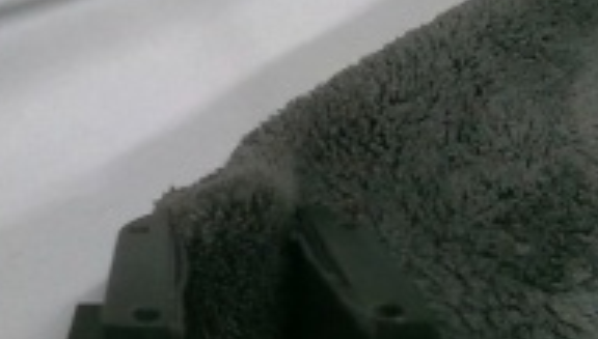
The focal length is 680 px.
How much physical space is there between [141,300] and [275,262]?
24 millimetres

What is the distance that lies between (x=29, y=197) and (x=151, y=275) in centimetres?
4.2

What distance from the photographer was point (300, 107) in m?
0.102

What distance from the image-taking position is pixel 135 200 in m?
0.115

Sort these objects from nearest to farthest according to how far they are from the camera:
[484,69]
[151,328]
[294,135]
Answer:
[151,328], [294,135], [484,69]

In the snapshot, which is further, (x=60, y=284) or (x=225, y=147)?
(x=225, y=147)

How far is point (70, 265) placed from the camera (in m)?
0.105

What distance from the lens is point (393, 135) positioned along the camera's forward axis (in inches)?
4.23

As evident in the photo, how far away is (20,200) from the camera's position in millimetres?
105

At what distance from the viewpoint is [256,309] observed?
90 millimetres

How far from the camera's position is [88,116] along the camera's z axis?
0.118 metres

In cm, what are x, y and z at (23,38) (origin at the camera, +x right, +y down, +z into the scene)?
(-5.0, -2.4, 11.9)

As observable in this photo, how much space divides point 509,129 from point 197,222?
0.191ft

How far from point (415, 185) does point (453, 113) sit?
0.015 meters

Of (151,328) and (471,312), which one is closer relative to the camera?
(151,328)

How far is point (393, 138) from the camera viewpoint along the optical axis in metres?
0.107

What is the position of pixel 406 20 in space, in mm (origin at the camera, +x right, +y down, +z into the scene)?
(24, -34, 168)

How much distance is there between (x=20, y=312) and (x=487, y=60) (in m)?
0.087

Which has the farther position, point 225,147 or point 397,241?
point 225,147

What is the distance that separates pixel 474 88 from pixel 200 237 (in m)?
0.056

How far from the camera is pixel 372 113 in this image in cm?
10.6

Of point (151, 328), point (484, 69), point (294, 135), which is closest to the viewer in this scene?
point (151, 328)

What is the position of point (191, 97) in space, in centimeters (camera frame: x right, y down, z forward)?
(-2.1, -1.4, 13.1)
